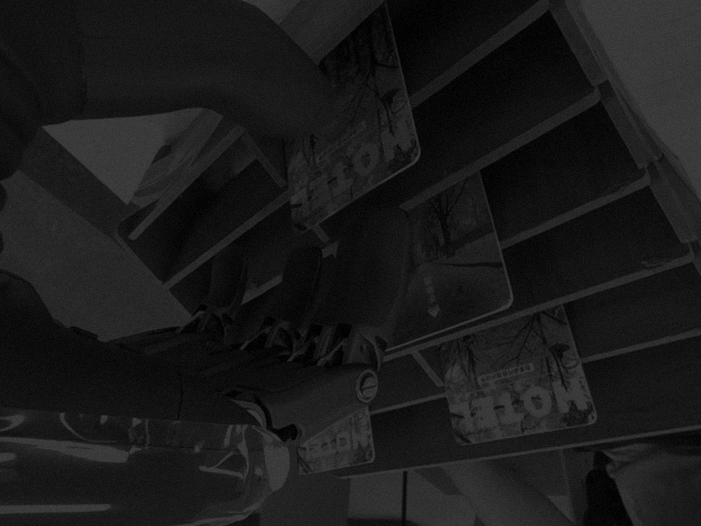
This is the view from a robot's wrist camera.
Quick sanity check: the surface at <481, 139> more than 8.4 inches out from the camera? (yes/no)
no

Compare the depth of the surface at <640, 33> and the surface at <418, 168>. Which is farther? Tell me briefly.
I'd go with the surface at <640, 33>.

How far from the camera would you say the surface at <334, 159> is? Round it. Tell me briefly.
About 7 inches.

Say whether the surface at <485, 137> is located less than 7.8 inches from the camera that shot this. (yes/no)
yes

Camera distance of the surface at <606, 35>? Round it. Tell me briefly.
8 inches.

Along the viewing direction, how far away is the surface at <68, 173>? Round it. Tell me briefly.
Close to 56 inches.

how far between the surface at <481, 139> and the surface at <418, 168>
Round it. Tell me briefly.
Close to 1 inch.

